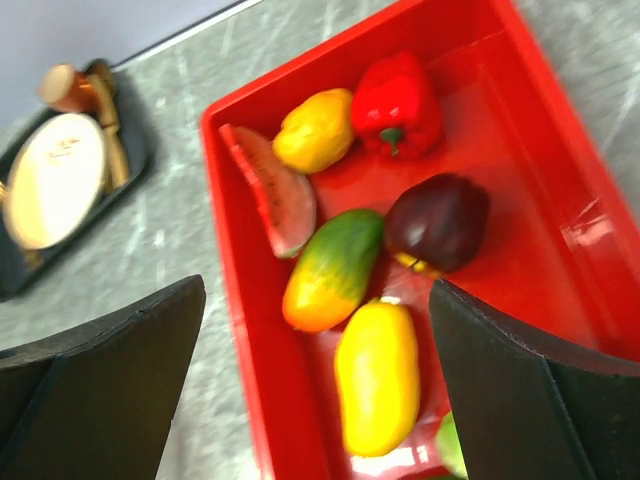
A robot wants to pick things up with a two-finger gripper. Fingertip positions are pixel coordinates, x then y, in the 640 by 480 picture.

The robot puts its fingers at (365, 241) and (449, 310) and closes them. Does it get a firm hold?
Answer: No

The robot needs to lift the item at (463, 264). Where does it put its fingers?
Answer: [[397, 194], [486, 260]]

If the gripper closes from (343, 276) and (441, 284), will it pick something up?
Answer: No

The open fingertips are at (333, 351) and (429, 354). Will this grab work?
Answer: Yes

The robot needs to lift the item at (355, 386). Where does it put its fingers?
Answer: [[331, 373], [433, 376]]

